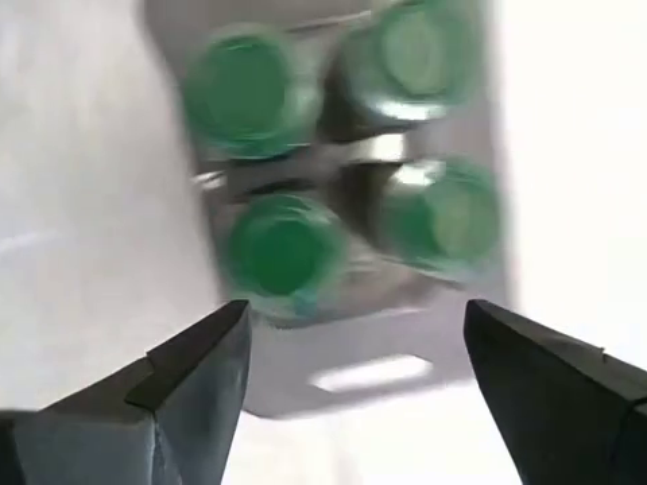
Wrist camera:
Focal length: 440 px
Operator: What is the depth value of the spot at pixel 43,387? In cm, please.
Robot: 27.4
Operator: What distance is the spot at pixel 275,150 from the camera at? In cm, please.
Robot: 15.4
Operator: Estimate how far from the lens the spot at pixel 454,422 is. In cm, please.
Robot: 29.7
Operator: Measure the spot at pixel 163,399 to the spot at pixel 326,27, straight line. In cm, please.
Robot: 23.6
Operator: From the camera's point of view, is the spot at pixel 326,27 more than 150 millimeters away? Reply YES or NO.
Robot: YES
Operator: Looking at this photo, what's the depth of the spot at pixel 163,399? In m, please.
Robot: 0.060
